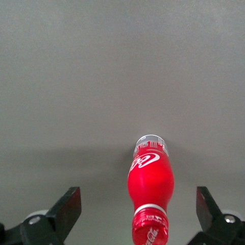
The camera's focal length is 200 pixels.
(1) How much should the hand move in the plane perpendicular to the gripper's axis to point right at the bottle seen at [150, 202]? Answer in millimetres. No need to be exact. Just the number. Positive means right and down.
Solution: 11, 15
